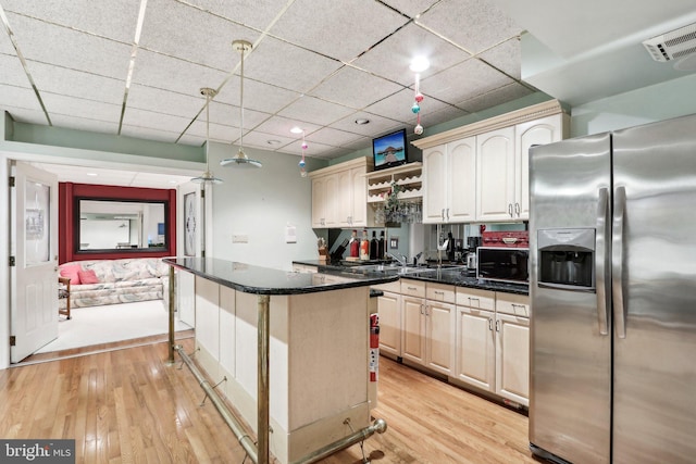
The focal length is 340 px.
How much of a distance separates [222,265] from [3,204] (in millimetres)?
2530

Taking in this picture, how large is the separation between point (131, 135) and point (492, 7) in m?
4.21

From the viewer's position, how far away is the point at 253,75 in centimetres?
271

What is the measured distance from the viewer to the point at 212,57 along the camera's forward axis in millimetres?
2424

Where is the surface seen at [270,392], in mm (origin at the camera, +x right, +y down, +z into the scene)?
(-454, 939, 2006)

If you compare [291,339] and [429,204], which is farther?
[429,204]

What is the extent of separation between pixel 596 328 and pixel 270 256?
163 inches

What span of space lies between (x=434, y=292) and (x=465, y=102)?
1.82 m

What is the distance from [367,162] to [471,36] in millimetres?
2383

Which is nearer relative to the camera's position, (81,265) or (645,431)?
(645,431)

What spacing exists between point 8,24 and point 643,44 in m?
3.55

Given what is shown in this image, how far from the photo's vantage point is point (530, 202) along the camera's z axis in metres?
2.06

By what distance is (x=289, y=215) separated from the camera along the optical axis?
5309 mm

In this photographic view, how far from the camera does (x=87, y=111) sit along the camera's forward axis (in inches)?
136

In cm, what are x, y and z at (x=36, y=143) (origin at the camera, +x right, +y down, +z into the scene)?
(-343, -97, 379)

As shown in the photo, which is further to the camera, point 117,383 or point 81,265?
point 81,265

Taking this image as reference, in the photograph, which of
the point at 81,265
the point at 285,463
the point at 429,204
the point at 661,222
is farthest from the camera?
the point at 81,265

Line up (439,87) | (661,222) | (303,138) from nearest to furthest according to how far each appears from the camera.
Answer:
(661,222) → (439,87) → (303,138)

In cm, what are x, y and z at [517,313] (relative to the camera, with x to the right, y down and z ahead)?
(122, 59, 248)

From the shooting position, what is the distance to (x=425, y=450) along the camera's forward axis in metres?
2.09

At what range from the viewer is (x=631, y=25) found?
5.71 ft

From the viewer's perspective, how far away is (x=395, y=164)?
13.3 feet

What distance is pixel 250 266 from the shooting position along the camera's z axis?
2.67 metres
